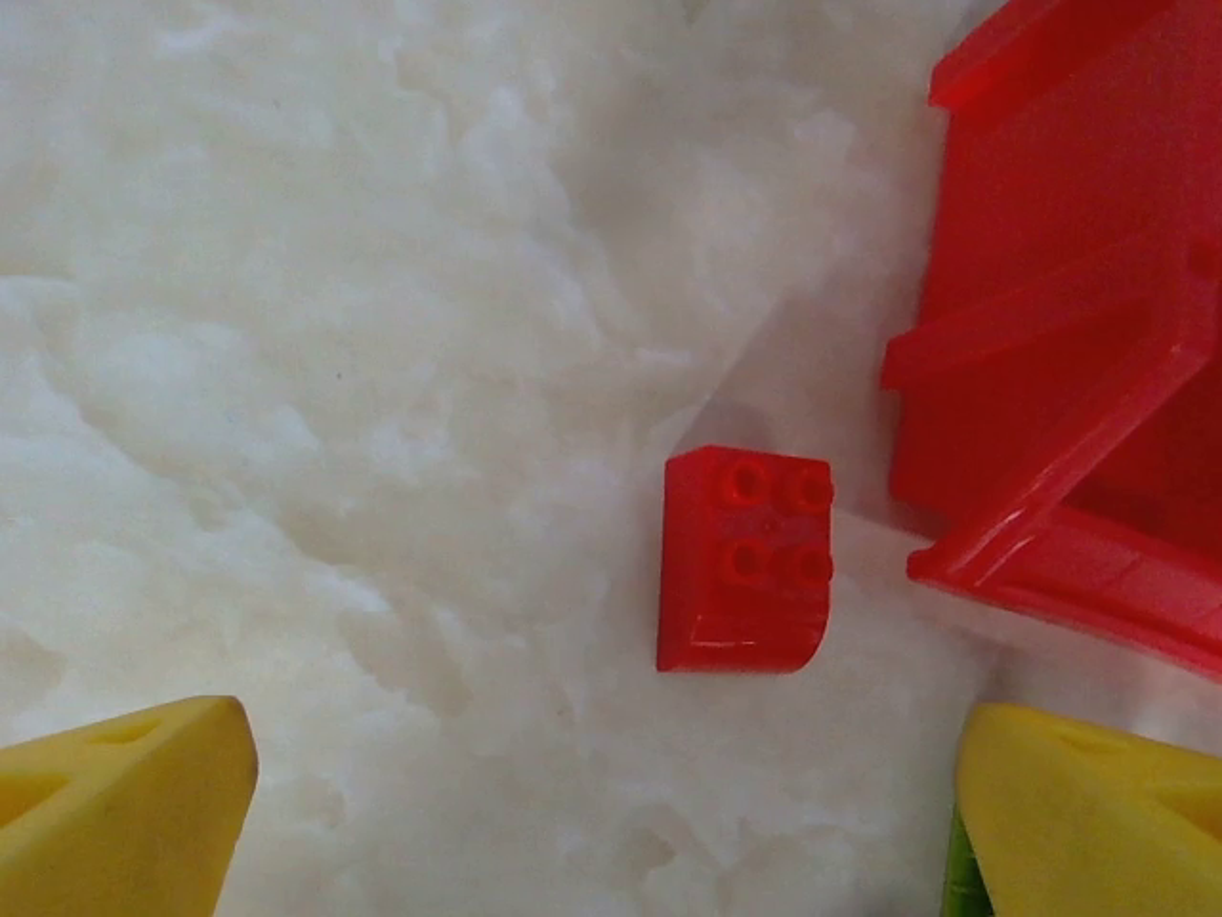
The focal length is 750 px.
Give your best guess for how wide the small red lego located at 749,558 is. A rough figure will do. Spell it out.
four centimetres
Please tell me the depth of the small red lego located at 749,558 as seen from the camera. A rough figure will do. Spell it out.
fifteen centimetres
